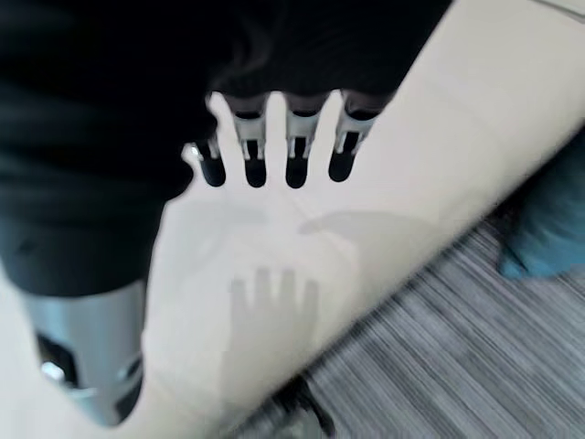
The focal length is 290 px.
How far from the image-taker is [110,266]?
6.5cm

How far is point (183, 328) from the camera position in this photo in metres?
0.307

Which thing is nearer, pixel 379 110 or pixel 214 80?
pixel 214 80

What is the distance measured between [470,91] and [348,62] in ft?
1.113

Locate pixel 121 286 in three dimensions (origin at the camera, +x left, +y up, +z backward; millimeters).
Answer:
(38, -13, -69)

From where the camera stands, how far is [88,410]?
9.6 cm

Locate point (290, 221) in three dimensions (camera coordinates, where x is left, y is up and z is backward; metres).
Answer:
(-0.013, 0.013, -0.318)

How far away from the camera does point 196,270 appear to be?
1.035 ft

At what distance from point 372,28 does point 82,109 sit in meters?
0.061

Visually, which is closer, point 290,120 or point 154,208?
point 154,208

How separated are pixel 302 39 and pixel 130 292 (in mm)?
71

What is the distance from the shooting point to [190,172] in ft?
0.218

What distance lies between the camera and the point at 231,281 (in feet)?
1.020

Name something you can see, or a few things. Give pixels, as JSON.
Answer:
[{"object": "teal cushion", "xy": [547, 240]}]

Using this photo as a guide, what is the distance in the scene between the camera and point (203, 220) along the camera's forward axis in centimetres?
32.4

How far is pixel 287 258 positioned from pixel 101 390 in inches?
9.15

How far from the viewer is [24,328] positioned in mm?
319

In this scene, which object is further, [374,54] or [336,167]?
[336,167]
